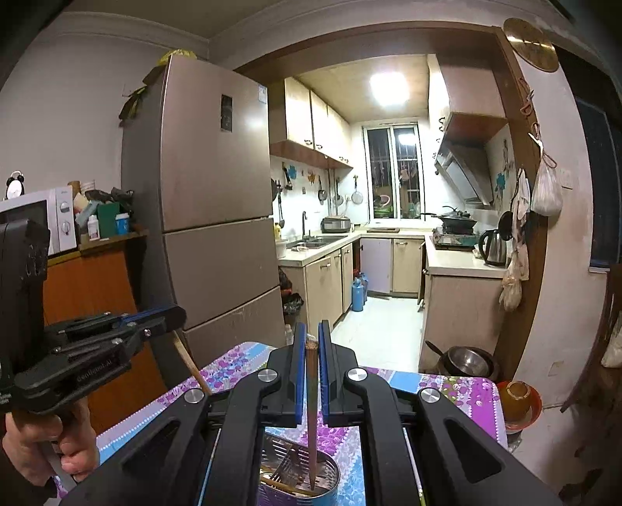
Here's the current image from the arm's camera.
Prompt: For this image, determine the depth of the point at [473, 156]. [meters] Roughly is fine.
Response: 1.40m.

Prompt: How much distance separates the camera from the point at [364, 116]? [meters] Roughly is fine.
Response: 2.64m.

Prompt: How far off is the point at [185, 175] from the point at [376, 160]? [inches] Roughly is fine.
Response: 115in.

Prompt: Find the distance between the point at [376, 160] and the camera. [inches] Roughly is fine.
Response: 118in.

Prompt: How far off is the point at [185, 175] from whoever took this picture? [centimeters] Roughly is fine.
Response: 69cm.

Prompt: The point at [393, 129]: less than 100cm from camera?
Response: No.

